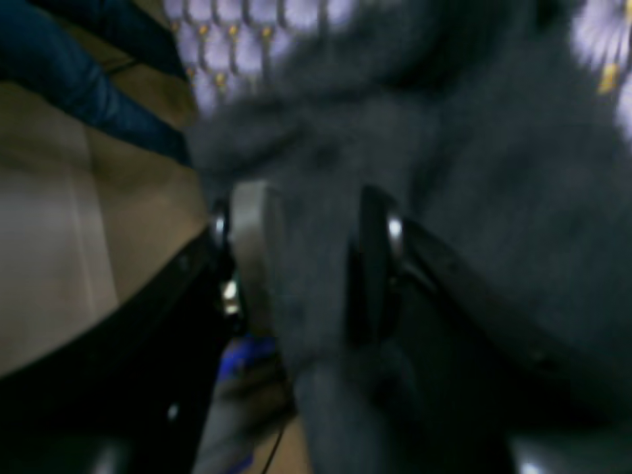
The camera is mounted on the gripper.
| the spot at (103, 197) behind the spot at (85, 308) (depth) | 0.20 m. |
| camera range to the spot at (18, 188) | 1.32 m. |
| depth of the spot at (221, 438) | 0.26 m. |
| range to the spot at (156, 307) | 0.07 m. |
